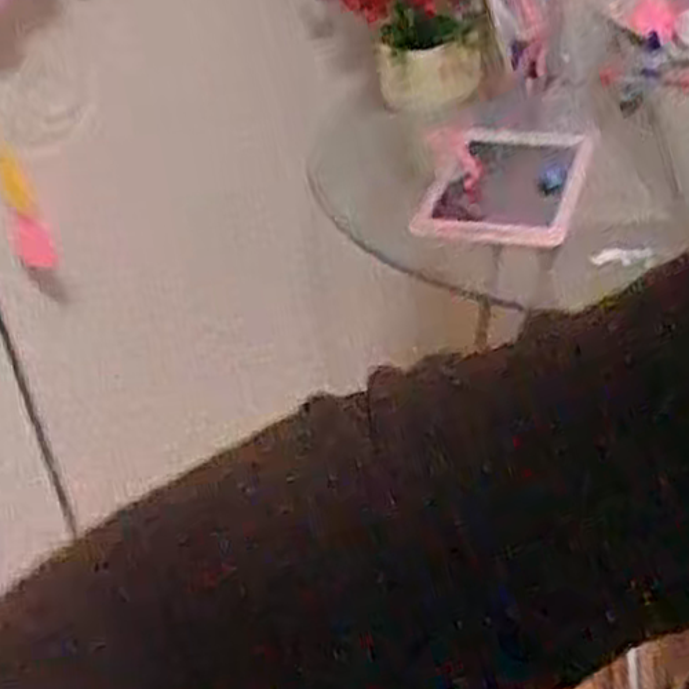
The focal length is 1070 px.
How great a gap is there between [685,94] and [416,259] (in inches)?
16.74

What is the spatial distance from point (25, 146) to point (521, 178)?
0.480 metres

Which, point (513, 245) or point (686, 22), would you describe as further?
point (686, 22)

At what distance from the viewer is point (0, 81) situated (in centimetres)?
98.4

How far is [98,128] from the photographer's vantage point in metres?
1.124

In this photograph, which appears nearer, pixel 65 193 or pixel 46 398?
pixel 65 193

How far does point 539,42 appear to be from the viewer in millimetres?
1127

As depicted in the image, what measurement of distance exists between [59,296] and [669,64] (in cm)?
72.9

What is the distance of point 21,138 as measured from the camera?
104.7 centimetres

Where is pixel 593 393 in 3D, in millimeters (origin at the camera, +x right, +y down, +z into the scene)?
(70, 14, 296)

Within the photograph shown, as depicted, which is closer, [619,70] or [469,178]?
[469,178]

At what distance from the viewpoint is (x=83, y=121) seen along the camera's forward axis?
3.591 feet

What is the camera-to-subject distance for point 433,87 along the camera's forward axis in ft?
3.702

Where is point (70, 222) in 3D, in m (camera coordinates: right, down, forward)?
(-0.289, -0.130, 1.169)

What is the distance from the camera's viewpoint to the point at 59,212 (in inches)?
45.14

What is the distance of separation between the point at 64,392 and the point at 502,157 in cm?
66.7

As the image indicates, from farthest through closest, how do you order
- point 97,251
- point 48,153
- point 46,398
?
1. point 46,398
2. point 97,251
3. point 48,153

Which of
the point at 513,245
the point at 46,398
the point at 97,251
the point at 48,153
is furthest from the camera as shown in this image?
the point at 46,398

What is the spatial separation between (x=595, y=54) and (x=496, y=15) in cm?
19.9

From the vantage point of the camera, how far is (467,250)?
93.0cm

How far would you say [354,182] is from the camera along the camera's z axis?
51.18 inches

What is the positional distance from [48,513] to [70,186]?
0.542 m

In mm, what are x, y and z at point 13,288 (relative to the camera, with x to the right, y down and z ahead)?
(-359, -60, 1200)
